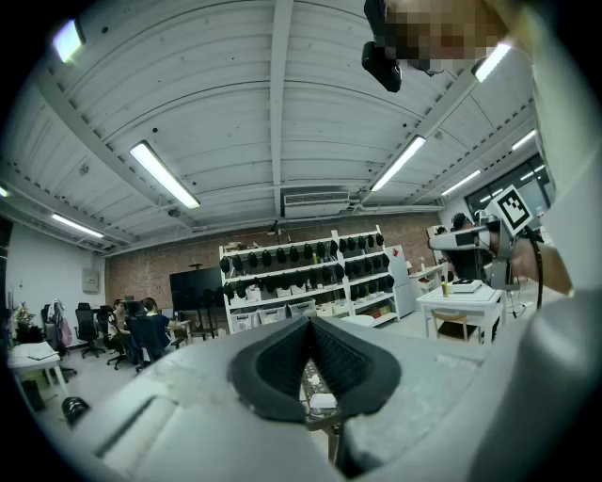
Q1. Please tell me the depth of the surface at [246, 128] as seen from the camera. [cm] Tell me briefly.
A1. The surface at [246, 128] sits 116.5 centimeters from the camera.

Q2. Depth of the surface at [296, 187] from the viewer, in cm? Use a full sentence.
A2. The z-distance from the camera to the surface at [296, 187] is 238.6 centimeters.

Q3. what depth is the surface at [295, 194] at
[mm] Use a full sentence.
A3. The distance between the lens and the surface at [295, 194] is 2276 millimeters.

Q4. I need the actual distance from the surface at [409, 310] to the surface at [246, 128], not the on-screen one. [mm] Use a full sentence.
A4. The vector from the surface at [409, 310] to the surface at [246, 128] has a length of 3863 millimeters.

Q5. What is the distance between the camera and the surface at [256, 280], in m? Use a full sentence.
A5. The distance between the lens and the surface at [256, 280] is 2.079 meters.

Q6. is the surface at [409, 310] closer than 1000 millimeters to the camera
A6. no

